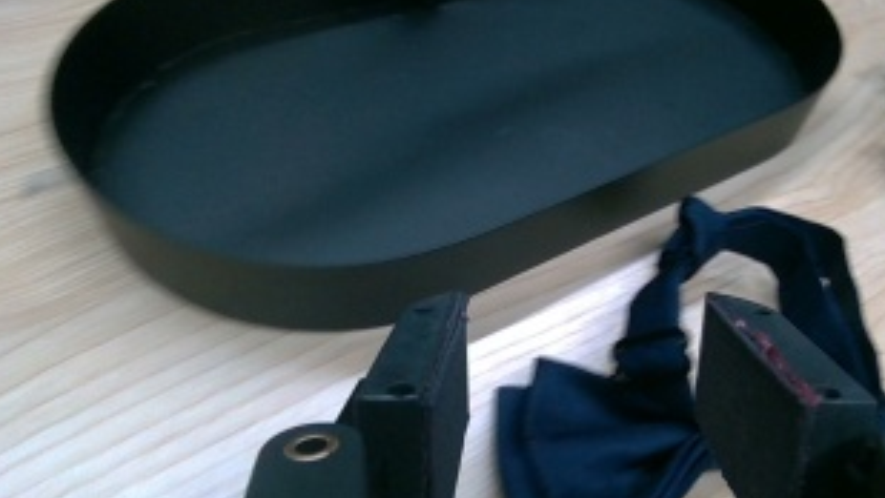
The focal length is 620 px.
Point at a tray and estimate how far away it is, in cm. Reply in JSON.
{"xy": [353, 135], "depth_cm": 21.9}
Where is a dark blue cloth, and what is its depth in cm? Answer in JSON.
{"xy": [602, 445], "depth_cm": 15.6}
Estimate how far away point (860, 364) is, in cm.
17.8
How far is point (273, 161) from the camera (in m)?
0.207
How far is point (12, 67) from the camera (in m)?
0.218
